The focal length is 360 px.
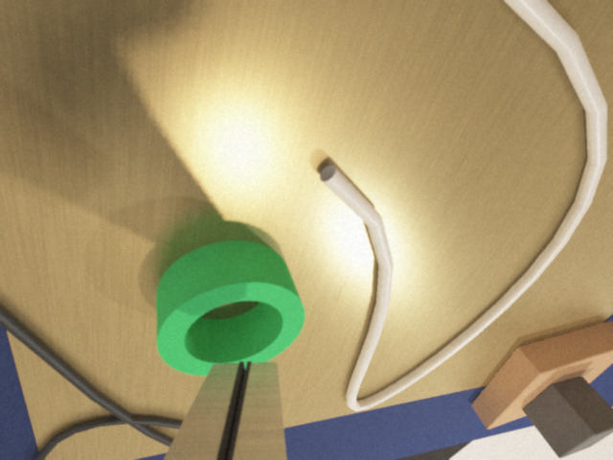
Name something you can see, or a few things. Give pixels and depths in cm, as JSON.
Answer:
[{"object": "box", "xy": [543, 371], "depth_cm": 25.0}, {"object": "cube", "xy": [570, 416], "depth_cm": 26.0}]

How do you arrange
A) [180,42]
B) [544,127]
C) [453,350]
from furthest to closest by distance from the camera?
[453,350], [544,127], [180,42]

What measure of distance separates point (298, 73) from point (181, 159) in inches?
1.47

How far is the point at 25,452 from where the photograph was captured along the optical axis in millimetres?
156

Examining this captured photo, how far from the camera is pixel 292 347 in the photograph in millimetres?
169

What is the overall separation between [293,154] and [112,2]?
5.3cm

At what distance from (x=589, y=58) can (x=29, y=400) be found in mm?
229

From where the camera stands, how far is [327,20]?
0.278ft

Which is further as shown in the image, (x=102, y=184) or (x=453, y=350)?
(x=453, y=350)

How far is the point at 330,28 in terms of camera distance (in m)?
0.086

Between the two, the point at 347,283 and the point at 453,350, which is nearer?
the point at 347,283

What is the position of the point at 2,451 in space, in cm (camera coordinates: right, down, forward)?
(-12.7, 9.3, 15.0)

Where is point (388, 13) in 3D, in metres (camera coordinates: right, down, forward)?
(0.020, -0.053, 0.088)

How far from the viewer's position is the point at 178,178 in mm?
98

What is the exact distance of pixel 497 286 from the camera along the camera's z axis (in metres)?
0.195

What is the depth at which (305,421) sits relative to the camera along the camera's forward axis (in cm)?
22.7

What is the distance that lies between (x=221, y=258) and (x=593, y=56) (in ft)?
0.445

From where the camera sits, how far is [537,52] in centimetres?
10.9
